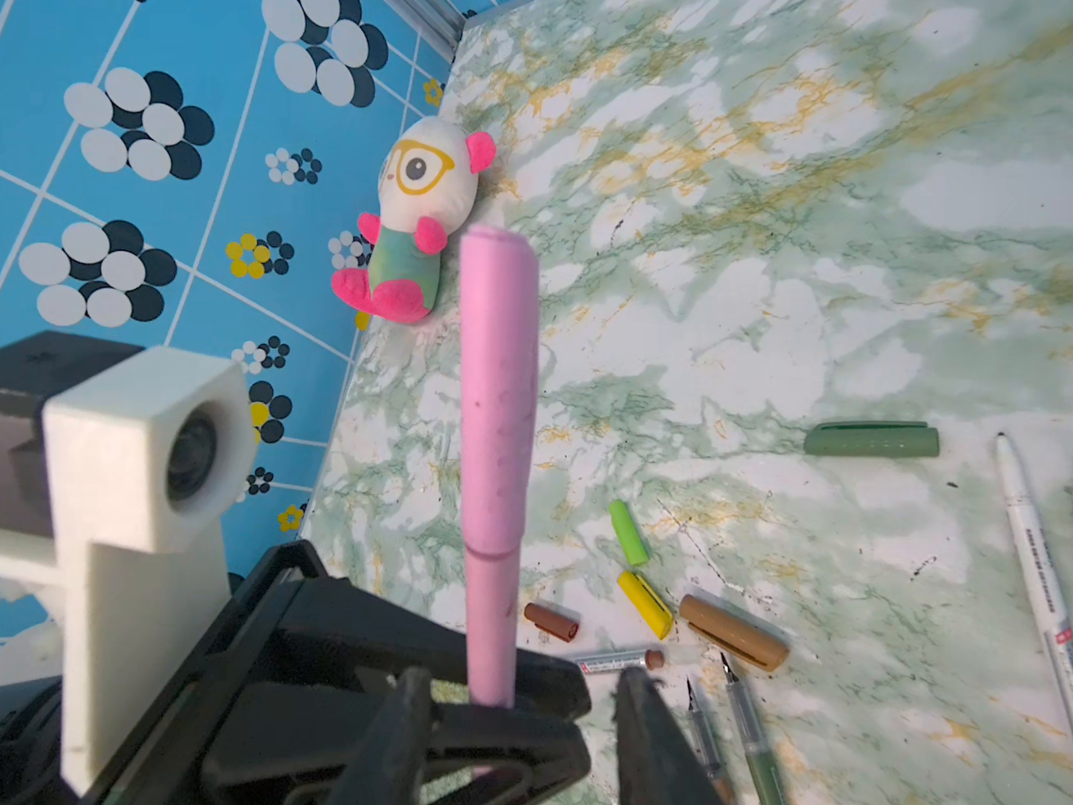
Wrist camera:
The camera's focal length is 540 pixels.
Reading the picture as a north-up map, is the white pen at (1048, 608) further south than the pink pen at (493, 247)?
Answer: Yes
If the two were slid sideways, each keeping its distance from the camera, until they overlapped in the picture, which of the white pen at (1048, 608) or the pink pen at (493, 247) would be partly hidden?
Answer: The white pen
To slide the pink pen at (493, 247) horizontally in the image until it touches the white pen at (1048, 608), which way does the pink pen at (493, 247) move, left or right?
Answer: Right
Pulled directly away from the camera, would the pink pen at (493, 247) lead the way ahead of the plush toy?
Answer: No
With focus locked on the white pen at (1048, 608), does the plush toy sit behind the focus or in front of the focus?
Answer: Behind the focus
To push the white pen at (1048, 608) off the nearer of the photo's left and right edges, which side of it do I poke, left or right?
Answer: Left
